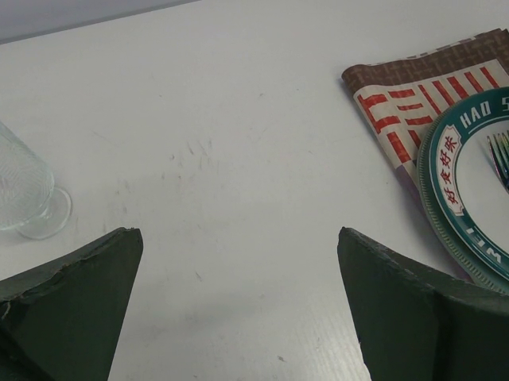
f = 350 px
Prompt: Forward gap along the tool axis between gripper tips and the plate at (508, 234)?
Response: 6.7 cm

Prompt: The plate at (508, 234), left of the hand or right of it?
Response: right

